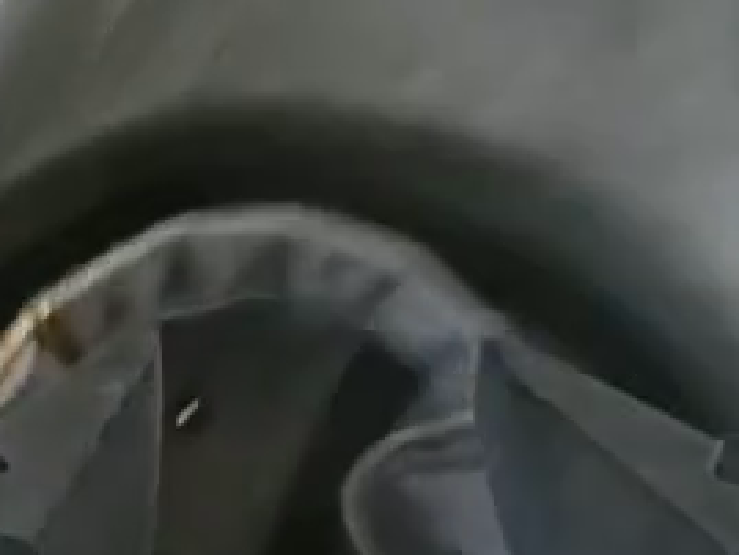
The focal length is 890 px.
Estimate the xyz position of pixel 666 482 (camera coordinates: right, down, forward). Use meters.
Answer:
(0.023, 0.016, 0.074)

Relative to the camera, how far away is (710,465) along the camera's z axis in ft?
0.25

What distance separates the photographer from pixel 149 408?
0.299 ft

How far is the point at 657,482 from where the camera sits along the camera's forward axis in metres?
0.07

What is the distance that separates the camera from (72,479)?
0.219 ft

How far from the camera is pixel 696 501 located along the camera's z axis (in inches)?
2.81

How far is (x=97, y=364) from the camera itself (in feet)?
0.30

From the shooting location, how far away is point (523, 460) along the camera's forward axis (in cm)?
9.6

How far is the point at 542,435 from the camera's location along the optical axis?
9.1 cm

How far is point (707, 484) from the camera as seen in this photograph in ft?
0.24
